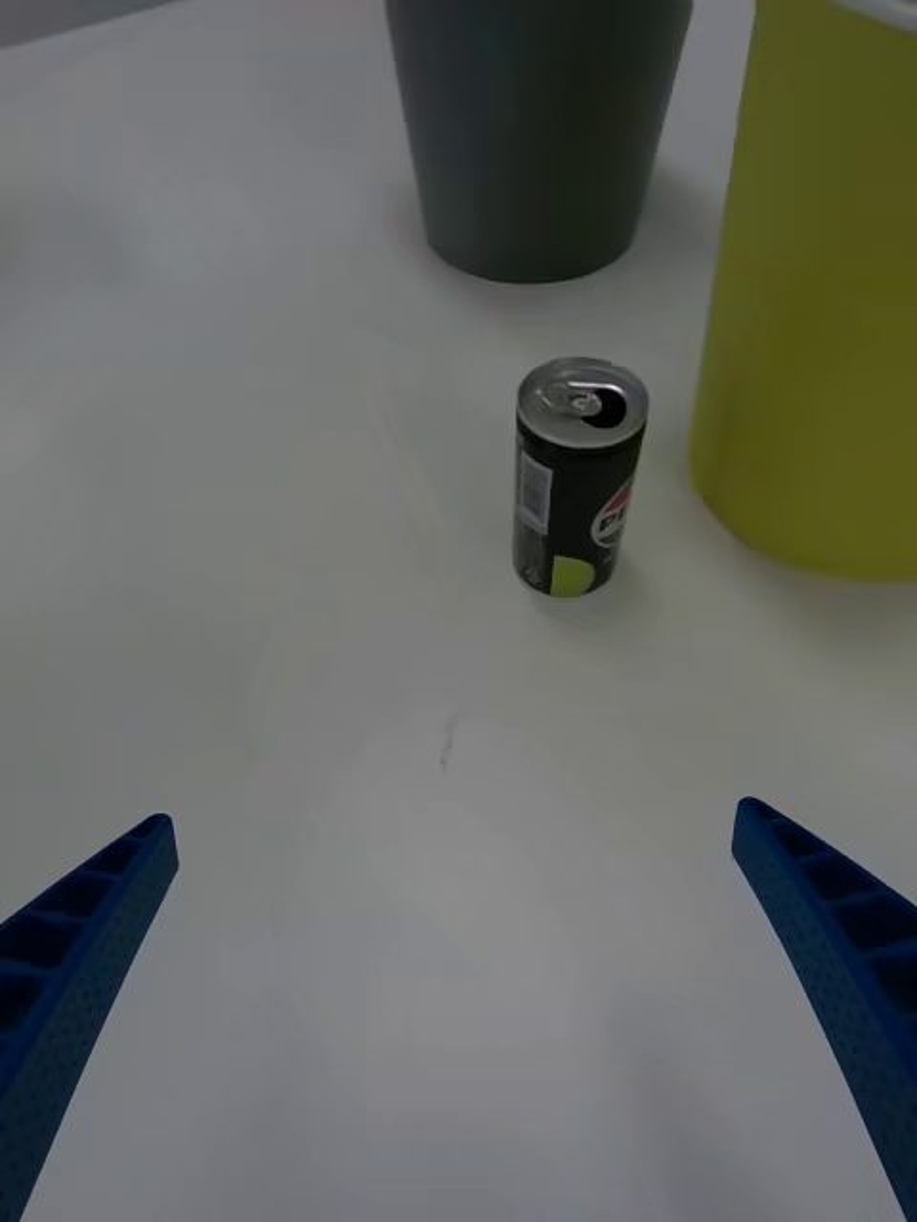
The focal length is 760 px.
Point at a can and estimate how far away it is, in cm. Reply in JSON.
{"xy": [577, 440], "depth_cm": 28.5}
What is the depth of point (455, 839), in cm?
29.8
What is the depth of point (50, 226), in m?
0.56
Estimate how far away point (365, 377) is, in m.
0.46
